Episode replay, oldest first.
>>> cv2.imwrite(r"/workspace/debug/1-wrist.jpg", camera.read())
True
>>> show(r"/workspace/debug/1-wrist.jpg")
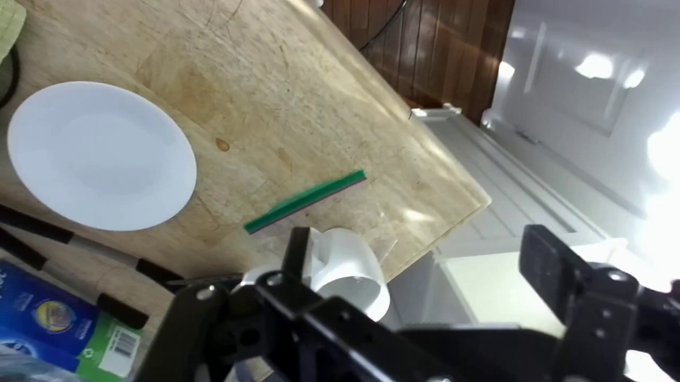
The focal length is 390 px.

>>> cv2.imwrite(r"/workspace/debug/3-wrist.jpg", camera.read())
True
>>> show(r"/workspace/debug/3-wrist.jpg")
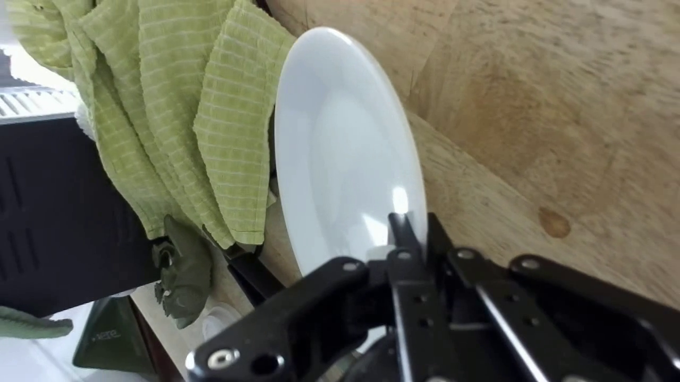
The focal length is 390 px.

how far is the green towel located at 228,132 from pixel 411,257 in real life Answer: 22.0 cm
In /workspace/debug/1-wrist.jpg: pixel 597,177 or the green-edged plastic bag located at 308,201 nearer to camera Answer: the green-edged plastic bag located at 308,201
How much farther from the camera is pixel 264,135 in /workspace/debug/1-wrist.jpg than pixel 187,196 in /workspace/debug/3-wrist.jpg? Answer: 6.2 cm
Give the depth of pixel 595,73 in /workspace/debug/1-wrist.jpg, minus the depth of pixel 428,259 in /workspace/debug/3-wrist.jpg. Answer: 90.8 cm
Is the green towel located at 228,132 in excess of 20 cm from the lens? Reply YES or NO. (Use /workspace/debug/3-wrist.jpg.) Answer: YES
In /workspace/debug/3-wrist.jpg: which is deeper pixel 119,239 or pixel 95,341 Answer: pixel 95,341
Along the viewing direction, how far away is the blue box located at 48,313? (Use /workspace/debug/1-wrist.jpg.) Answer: 47.2 cm
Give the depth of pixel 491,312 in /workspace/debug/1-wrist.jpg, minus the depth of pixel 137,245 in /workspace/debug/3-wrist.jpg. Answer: 26.7 cm
